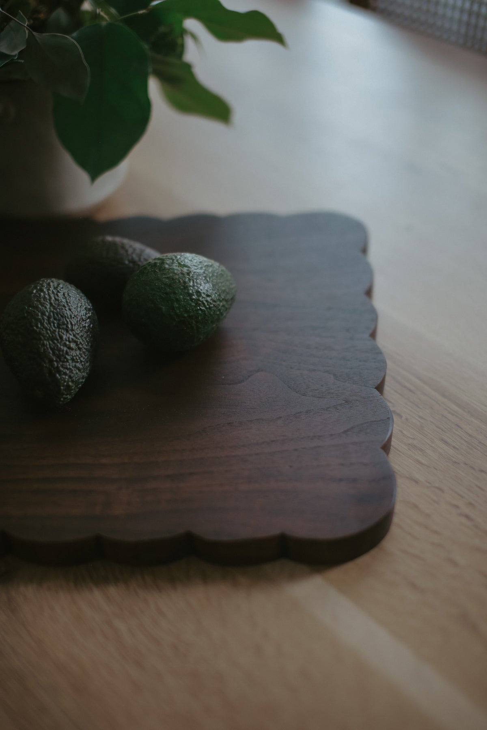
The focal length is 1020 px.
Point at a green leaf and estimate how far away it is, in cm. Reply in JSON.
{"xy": [106, 100], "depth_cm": 79.8}
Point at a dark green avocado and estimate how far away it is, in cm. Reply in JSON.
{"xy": [177, 300], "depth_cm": 72.5}
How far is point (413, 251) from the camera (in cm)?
91.3
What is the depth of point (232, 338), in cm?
78.7
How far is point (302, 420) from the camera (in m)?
0.714
